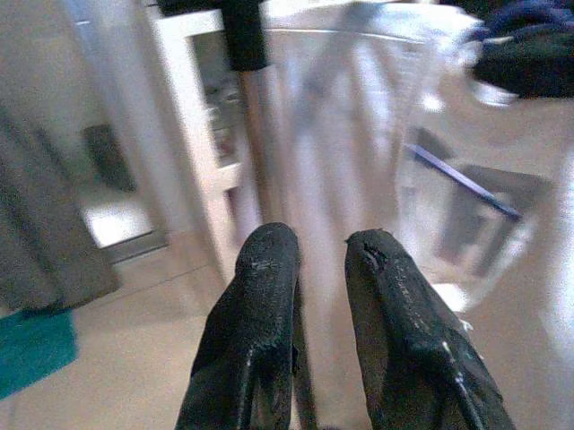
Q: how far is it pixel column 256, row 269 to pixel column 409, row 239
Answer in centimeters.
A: ~24.3 centimeters
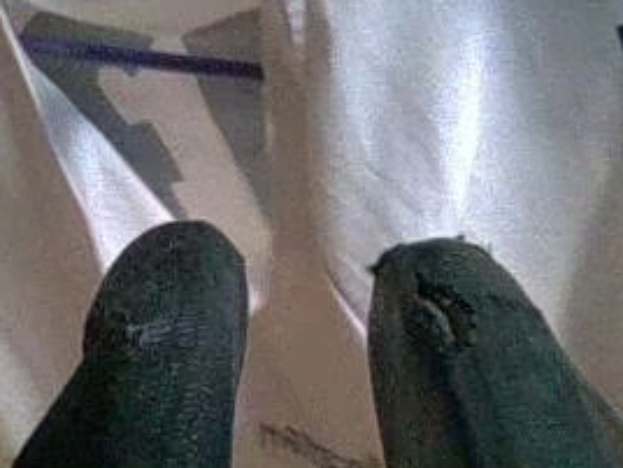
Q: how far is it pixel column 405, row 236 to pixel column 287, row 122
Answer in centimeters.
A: ~4.7 centimeters
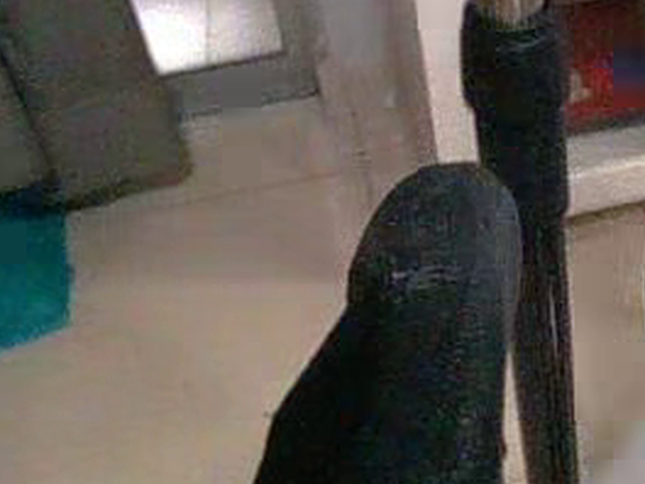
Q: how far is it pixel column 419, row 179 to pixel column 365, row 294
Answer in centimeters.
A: ~2.1 centimeters
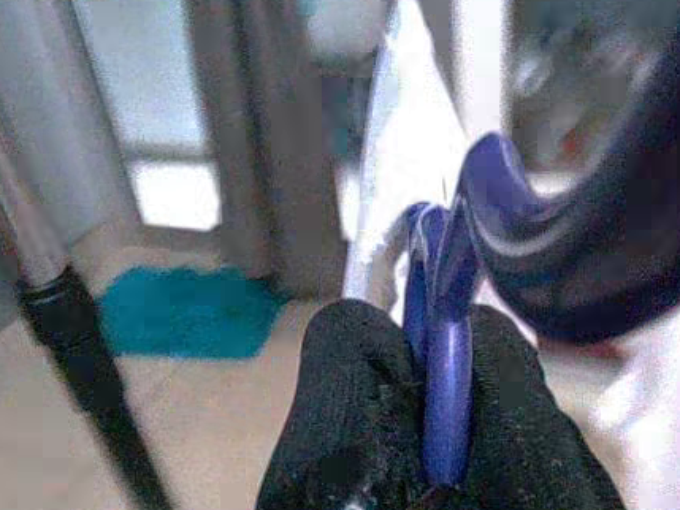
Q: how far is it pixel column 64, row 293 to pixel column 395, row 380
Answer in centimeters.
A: ~27.6 centimeters
